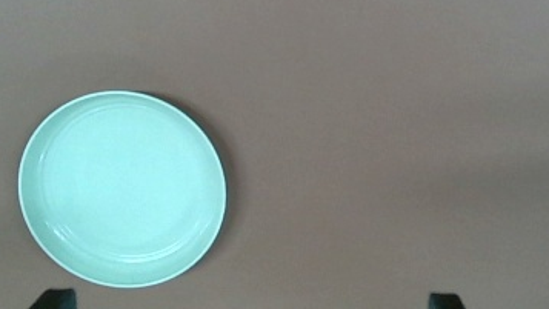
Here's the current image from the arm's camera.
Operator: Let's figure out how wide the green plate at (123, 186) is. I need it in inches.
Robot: That'd be about 7.8 in.
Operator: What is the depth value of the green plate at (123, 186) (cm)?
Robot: Estimated at 58.6 cm.
